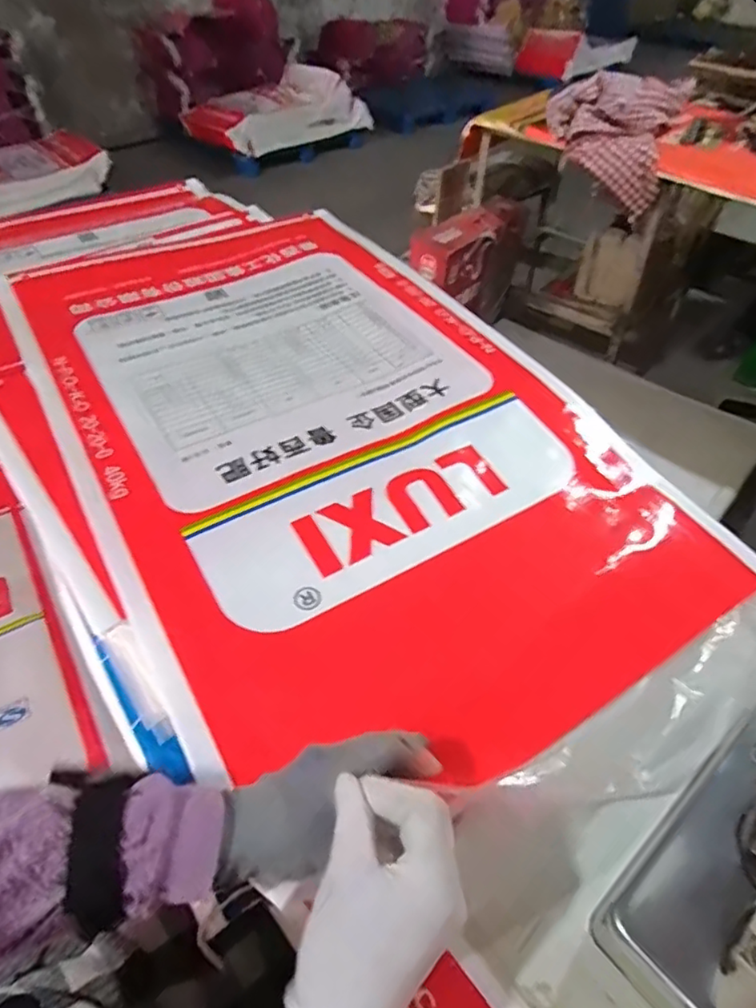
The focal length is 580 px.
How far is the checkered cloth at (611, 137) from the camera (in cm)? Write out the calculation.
Edge pixels: (630, 74), (630, 222)
True size ≈ 37.2 cm
Size in the image = 222 − 74 = 148 px
Depth = focal length × true size / size in the image = 580 × 37.2 / 148 = 145.8 cm
